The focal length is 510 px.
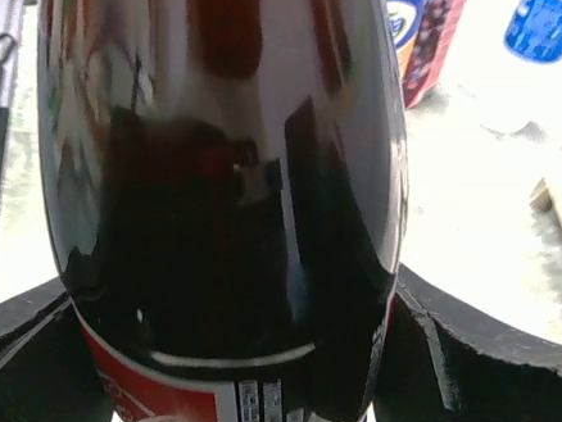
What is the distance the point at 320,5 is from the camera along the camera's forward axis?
0.062 metres

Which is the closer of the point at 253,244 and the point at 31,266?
the point at 253,244

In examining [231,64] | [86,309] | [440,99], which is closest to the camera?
[231,64]

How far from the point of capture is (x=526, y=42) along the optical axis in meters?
0.498

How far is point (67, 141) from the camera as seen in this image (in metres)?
0.072

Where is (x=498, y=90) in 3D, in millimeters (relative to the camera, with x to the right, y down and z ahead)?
(238, -132, 553)

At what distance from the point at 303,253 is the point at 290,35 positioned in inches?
1.21

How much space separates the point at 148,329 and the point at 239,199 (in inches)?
1.05

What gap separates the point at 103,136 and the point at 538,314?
0.458 m

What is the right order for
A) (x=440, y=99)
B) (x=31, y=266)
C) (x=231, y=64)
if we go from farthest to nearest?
(x=440, y=99) > (x=31, y=266) > (x=231, y=64)

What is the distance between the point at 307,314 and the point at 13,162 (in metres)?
0.517

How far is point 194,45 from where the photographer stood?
60 mm

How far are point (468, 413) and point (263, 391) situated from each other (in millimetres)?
33

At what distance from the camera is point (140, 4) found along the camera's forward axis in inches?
2.32

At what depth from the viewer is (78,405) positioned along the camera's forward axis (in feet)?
0.333

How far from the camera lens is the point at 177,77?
0.202ft

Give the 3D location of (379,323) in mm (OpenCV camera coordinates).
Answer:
(18, 21, 96)

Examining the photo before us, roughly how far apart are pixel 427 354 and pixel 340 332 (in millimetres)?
14

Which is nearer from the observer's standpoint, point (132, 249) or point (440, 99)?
point (132, 249)

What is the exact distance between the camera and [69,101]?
0.068 m

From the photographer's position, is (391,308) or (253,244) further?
(391,308)

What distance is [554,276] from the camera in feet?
1.530

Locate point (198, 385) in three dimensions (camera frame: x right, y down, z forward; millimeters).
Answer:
(-13, 28, 82)
